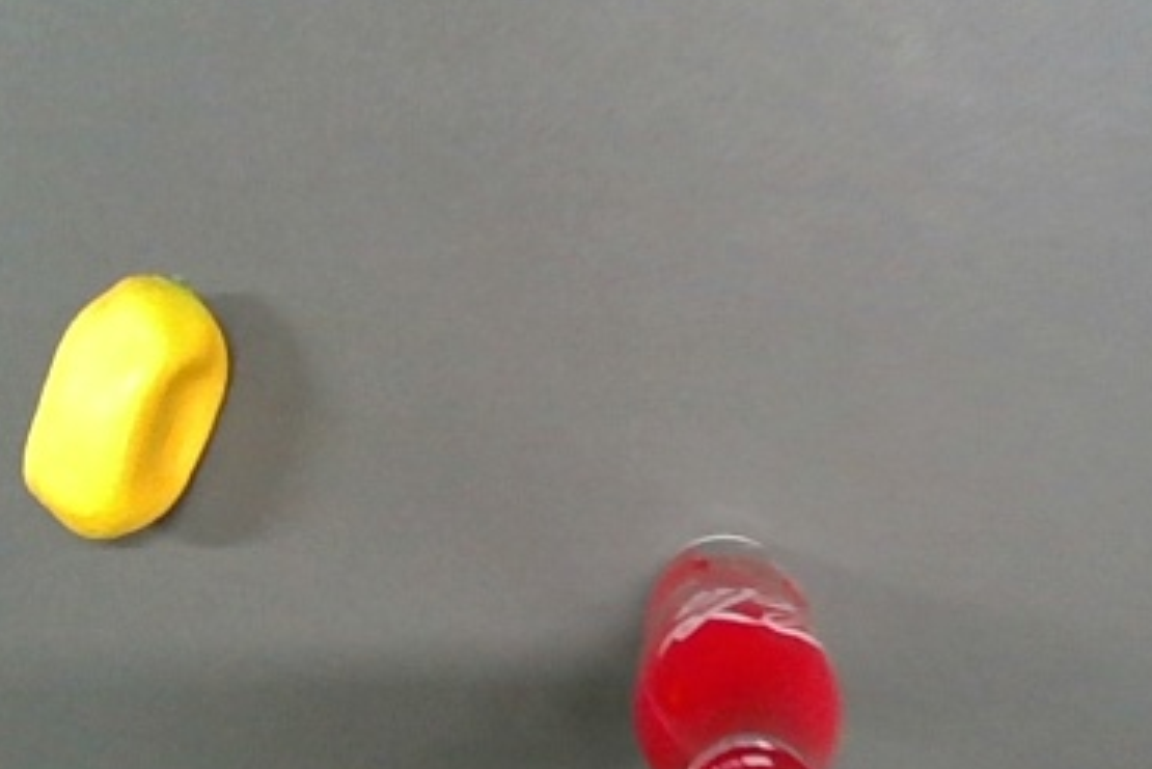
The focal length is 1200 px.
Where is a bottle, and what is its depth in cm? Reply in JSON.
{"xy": [733, 698], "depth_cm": 24.6}
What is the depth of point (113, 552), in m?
0.390
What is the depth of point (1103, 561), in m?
0.397
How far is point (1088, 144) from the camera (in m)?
0.388
